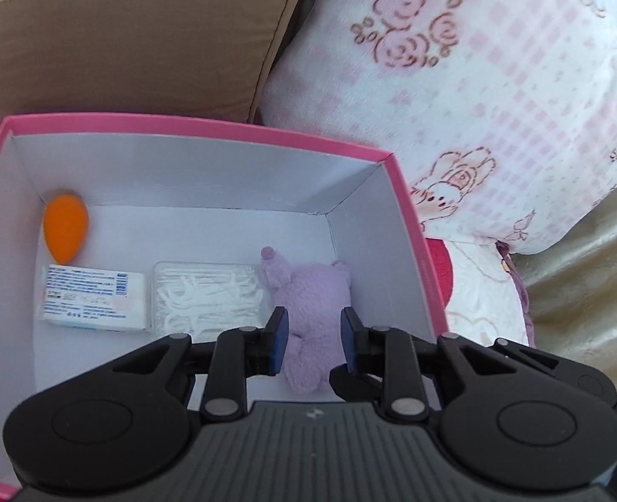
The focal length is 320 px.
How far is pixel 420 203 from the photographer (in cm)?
32.5

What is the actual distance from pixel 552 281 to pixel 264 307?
78.1 centimetres

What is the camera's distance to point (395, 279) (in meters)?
0.24

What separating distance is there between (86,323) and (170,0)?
0.21m

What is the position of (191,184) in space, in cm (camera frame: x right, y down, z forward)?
(-9.0, -5.1, 23.0)

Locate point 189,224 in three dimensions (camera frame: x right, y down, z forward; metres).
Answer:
(-0.101, -0.022, 0.257)

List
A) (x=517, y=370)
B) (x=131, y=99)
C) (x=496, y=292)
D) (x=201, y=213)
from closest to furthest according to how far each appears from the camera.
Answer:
(x=517, y=370) → (x=131, y=99) → (x=201, y=213) → (x=496, y=292)

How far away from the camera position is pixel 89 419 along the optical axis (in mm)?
48

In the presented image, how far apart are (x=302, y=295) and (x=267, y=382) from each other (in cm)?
7.7

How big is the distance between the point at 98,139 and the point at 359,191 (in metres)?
0.21

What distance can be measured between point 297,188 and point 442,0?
0.19 m

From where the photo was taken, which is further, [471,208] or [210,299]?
[471,208]

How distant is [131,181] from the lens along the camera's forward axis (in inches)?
8.17

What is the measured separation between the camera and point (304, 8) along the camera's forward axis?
188 millimetres

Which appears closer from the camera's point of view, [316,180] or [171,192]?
[171,192]

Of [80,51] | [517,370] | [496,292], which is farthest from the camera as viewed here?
[496,292]

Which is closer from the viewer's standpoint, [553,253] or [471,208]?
[471,208]

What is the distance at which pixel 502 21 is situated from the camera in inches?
6.12

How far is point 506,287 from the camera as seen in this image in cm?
43.3

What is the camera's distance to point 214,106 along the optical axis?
0.618ft

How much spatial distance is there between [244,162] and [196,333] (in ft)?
0.41

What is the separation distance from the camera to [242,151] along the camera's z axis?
0.20m

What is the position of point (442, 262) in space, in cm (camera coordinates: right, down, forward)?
(17.3, 1.6, 38.4)
